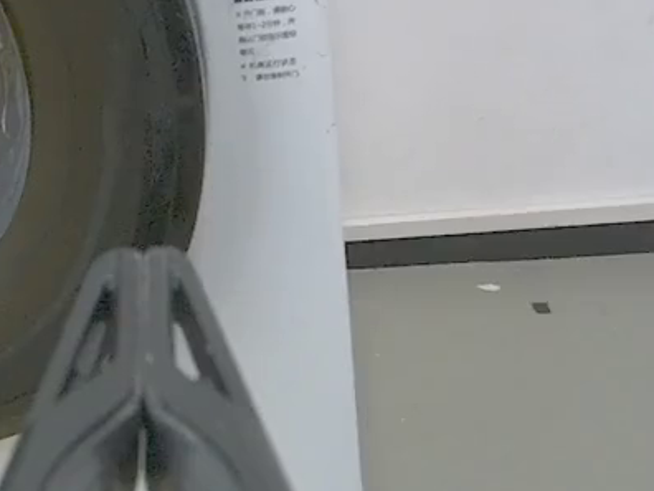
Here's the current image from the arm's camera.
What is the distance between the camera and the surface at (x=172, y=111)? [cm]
38.7cm.
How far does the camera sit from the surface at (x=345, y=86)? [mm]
965mm.
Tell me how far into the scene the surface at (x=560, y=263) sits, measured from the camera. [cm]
110.0cm.
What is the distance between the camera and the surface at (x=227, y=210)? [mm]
458mm.
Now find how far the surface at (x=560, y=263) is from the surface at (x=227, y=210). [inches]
28.6in.
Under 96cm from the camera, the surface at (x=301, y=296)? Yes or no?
Yes.
